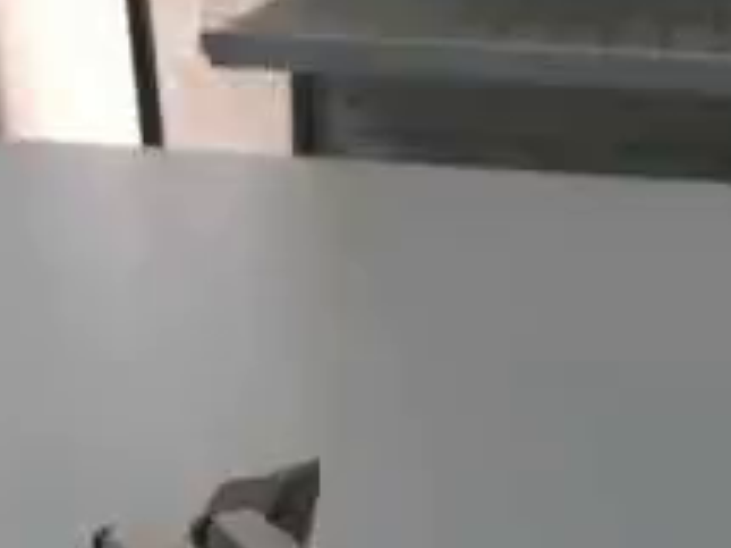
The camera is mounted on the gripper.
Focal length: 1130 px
- point 610,250 camera distance: 19.6 in
- lens-to-point 657,42 distance: 43.6 in
- depth of point 521,131: 59.1 in
- point-to-point distance point 719,430–point 521,131: 46.2 in
- estimated depth of point 362,5: 50.3 in
- more distant: point 341,263 or point 719,430: Point 341,263
- point 15,260 depth from viewpoint: 20.3 in
